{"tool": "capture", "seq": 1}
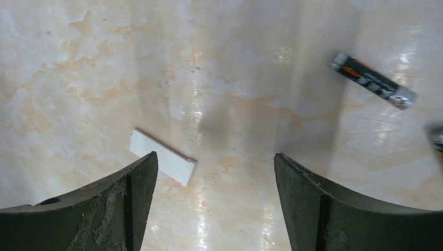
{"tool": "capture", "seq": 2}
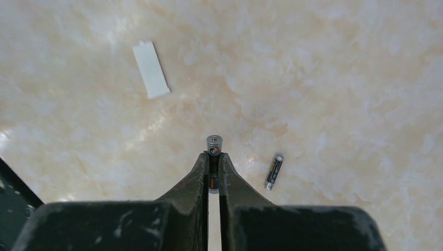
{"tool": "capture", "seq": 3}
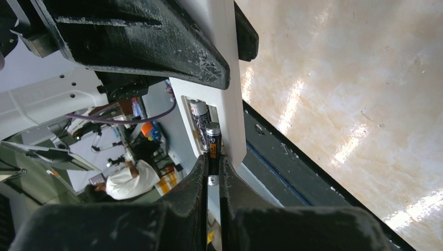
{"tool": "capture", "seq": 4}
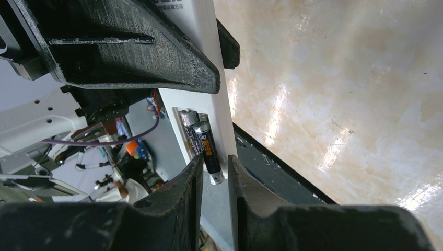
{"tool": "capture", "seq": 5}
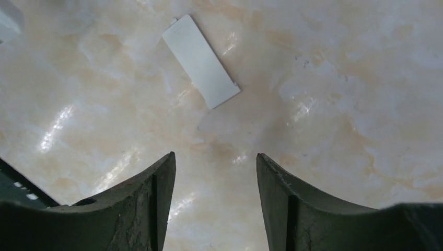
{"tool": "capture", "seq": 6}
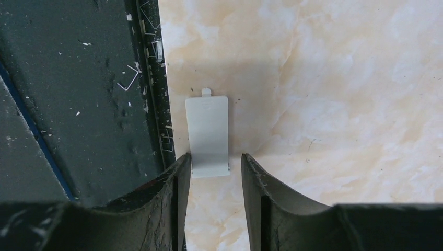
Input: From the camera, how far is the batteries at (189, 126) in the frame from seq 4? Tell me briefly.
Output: I'd say 138 mm.
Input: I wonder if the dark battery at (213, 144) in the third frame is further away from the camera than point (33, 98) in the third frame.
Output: Nope.
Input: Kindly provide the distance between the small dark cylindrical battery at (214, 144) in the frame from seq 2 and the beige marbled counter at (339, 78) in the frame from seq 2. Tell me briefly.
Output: Just about 207 mm.
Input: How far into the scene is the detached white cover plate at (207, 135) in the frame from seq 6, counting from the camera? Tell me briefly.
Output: It's 135 mm away.
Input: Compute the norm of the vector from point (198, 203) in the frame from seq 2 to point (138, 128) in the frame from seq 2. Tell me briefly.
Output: Straight line: 214 mm.
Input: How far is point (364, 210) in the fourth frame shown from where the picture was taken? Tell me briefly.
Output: About 34 mm.
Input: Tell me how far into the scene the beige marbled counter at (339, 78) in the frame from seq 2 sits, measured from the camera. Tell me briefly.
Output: 267 mm, roughly.
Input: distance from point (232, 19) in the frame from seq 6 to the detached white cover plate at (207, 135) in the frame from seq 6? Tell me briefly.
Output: That's roughly 64 mm.
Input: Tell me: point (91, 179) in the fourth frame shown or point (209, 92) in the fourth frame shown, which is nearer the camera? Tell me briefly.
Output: Point (209, 92) in the fourth frame shown is the nearer one.
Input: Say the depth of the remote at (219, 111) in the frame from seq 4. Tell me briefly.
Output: About 126 mm from the camera.
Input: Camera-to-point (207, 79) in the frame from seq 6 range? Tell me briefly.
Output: About 122 mm.
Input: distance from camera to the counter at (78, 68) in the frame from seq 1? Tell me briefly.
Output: 193 mm, roughly.
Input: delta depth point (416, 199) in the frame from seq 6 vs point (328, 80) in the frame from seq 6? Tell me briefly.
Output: 75 mm, approximately.
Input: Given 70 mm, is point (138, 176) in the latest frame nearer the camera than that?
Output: Nope.
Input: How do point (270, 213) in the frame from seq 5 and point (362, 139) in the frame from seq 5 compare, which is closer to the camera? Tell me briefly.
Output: Point (270, 213) in the frame from seq 5 is closer.
